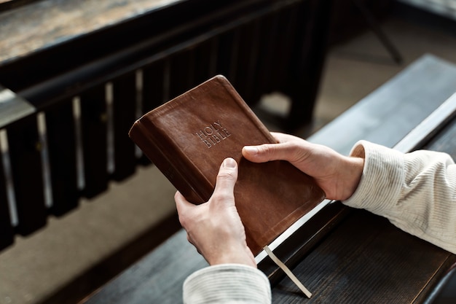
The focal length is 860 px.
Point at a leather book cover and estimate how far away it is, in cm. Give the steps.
Location: (218, 139)
Edge pixels: (158, 107), (299, 216)
Apparent size = sqrt((299 - 158)^2 + (216 - 107)^2) = 178 px
Actual size ≈ 20.4 cm
Depth = focal length * actual size / apparent size = 860 * 20.4 / 178 = 98.6 cm
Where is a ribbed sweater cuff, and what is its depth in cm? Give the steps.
Location: (377, 178)
Edge pixels: (374, 213), (379, 145)
Apparent size = sqrt((379 - 374)^2 + (213 - 145)^2) = 68 px
Actual size ≈ 8.4 cm
Depth = focal length * actual size / apparent size = 860 * 8.4 / 68 = 106.2 cm
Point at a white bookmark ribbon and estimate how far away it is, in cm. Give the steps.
Location: (287, 271)
Edge pixels: (264, 246), (310, 296)
Apparent size = sqrt((310 - 264)^2 + (296 - 246)^2) = 68 px
Actual size ≈ 7.8 cm
Depth = focal length * actual size / apparent size = 860 * 7.8 / 68 = 98.6 cm
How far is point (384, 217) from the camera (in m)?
1.09
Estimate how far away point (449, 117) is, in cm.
126.3
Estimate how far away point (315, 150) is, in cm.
104.0
